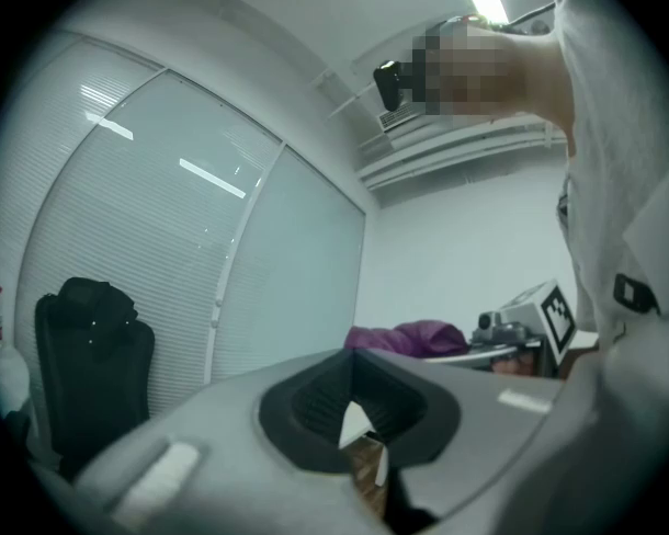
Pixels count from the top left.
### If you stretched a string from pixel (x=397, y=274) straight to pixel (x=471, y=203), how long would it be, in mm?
1076 mm.

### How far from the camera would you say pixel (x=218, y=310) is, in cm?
77.6 cm.

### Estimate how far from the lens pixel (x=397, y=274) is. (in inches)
60.0 in.

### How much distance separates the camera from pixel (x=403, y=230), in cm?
169.8 cm.

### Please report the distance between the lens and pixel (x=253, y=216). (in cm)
97.0 cm.

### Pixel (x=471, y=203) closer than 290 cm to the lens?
Yes.

